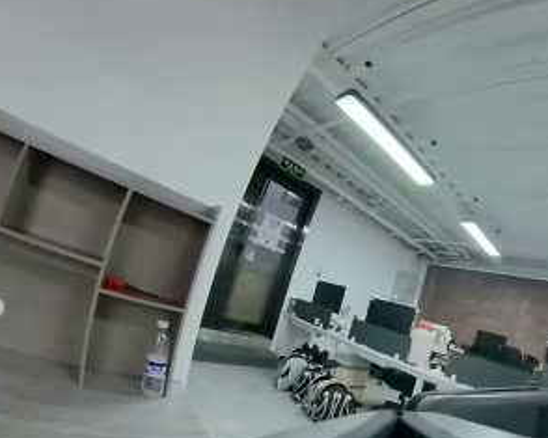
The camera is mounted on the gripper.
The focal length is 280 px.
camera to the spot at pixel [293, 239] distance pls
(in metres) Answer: The spot at pixel [293, 239] sits about 4.406 m away.
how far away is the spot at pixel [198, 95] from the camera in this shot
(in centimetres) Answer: 107.9 cm or so.
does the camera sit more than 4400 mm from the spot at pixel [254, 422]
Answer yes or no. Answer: No.
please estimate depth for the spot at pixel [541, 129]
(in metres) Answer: I'd estimate 1.589 m.
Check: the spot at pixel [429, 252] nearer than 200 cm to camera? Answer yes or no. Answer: No.
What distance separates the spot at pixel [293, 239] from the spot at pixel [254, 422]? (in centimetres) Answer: 270.6 cm or so.
